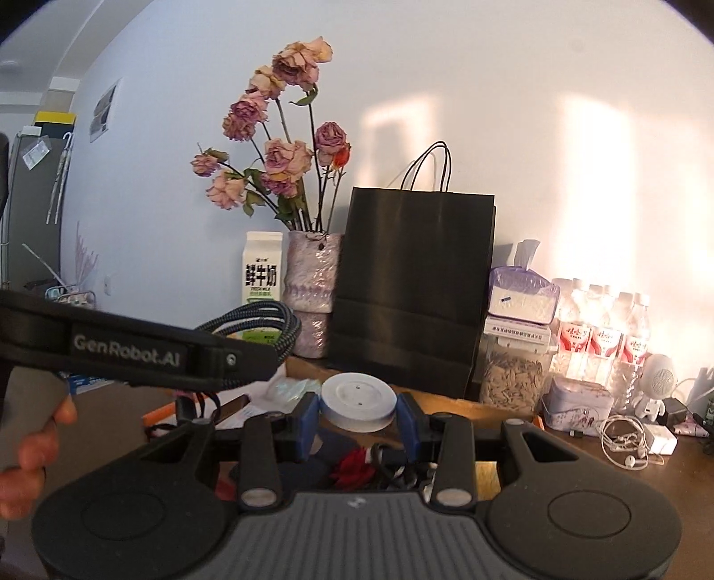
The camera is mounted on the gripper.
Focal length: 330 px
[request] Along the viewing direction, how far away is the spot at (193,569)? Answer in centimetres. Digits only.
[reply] 3.5
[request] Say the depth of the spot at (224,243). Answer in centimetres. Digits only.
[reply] 84.5
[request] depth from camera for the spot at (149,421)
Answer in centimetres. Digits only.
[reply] 23.4
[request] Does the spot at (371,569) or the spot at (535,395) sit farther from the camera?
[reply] spot at (535,395)
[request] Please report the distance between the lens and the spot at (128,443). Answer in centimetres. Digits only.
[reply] 28.9
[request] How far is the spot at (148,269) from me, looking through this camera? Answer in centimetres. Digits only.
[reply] 105.5
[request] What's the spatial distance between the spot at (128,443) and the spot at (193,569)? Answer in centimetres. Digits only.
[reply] 36.0
